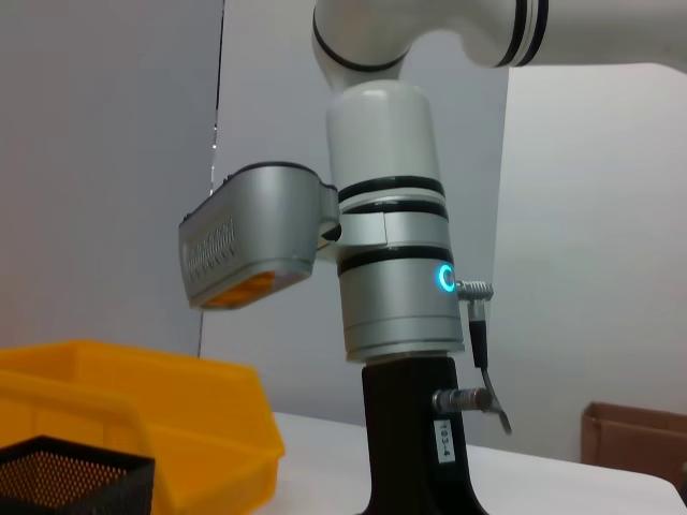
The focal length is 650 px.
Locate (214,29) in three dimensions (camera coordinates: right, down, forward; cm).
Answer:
(-16.4, -31.1, 88.3)

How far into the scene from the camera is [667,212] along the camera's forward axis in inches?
100.40

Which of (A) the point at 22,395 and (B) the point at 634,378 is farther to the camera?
(B) the point at 634,378

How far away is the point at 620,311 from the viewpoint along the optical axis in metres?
2.58

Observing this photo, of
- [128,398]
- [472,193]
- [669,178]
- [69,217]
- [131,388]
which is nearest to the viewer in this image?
[128,398]

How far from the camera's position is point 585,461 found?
2.41 meters

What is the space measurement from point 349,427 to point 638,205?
2136 mm

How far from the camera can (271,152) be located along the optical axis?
2.981 feet

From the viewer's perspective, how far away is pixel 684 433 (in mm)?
2298

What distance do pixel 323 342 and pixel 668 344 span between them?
82.98 inches

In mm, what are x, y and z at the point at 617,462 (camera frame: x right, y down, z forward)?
(982, 707, 2307)

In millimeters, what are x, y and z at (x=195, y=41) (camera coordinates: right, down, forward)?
(-180, -282, 843)

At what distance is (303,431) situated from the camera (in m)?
0.77

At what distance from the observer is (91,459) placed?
337mm

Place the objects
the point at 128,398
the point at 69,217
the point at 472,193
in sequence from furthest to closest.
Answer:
the point at 472,193 → the point at 69,217 → the point at 128,398

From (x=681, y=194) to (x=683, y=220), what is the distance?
0.327 ft

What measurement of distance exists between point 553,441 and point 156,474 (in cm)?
249.0

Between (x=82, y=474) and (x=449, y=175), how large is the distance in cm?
67.1

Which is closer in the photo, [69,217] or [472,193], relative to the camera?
[69,217]

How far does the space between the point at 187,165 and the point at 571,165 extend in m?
2.07

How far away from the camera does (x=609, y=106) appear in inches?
101.41

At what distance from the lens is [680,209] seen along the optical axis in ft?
8.35

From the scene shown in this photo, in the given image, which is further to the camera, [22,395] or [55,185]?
[55,185]
